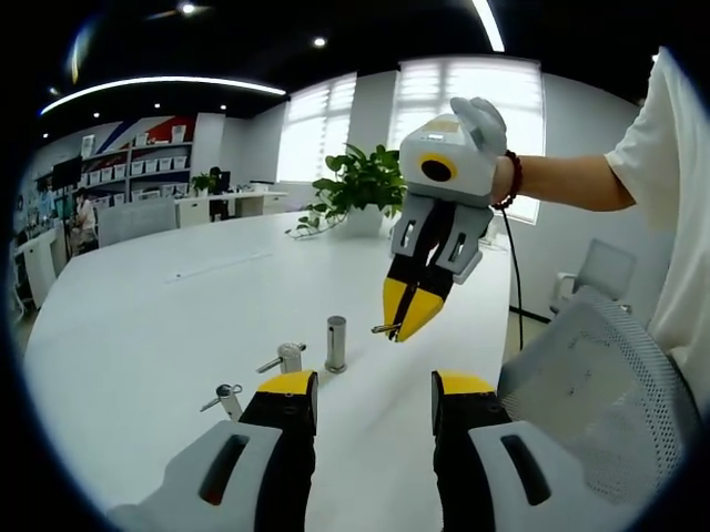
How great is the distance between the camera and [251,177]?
4.35 m

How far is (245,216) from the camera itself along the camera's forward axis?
3.27 m

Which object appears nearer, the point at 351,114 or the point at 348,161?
the point at 348,161

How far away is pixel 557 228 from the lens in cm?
166.1

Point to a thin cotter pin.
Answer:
[385,328]

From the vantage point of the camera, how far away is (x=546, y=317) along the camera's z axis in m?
1.87

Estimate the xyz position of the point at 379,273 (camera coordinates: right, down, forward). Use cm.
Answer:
(2.2, 0.6, 55.1)

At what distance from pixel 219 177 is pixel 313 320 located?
11.854ft

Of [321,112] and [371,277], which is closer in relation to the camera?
[371,277]

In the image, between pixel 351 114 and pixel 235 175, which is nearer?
pixel 351 114

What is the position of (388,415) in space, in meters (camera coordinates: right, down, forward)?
(0.017, 0.140, 0.196)

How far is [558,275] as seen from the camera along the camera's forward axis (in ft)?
4.44

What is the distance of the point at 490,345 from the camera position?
316 millimetres

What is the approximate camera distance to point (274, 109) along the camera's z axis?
3.60 meters

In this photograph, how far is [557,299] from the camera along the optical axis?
1382mm

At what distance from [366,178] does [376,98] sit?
2465mm

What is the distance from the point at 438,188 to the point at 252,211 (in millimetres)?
3591

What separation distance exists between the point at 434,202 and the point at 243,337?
0.28 metres
